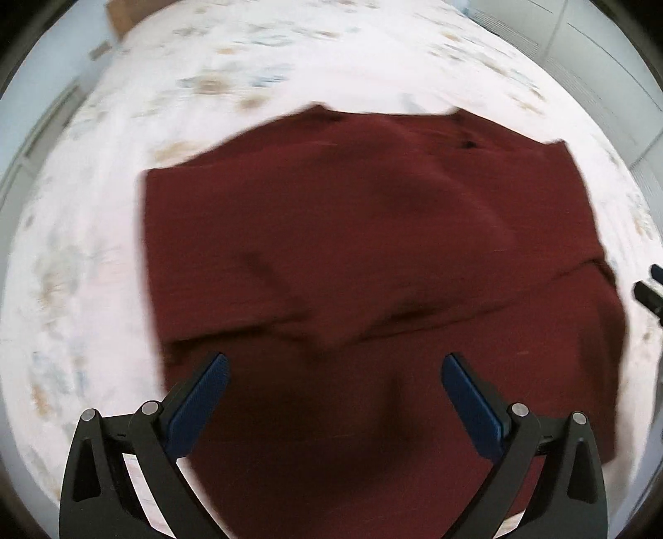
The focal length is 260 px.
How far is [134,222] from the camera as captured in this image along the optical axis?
0.20 m

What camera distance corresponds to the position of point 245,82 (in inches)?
10.89

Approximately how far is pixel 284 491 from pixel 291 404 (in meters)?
0.07

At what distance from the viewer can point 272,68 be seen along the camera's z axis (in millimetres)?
288

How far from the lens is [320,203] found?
6.59 inches

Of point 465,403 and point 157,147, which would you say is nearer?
point 465,403

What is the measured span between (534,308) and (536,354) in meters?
0.04

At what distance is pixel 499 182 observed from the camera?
7.75 inches

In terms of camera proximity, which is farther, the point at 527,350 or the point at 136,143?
the point at 136,143

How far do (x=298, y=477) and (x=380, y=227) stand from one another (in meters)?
0.18

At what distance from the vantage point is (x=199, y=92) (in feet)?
0.92

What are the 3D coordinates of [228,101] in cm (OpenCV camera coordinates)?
(-14.0, -23.8, 26.0)

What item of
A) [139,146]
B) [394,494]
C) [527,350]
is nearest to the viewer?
[394,494]

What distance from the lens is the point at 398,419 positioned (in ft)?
0.48

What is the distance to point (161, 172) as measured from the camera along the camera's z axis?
18.3 cm

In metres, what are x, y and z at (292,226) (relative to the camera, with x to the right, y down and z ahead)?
(-0.027, -0.035, 0.163)

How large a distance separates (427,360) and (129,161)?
412mm

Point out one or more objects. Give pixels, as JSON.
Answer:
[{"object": "sweater", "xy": [372, 249]}]
